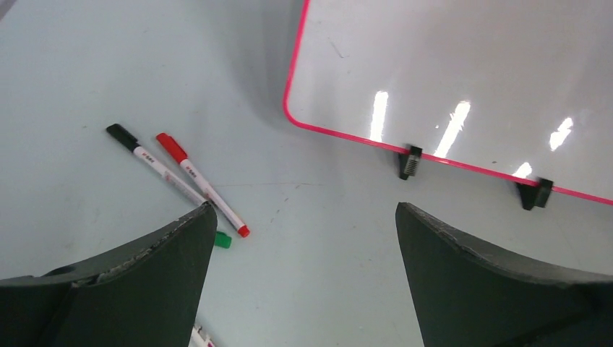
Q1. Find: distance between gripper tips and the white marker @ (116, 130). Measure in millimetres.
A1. 263

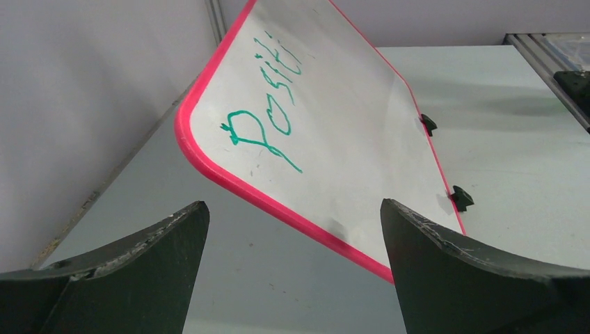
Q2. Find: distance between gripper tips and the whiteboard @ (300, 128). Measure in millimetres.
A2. 62

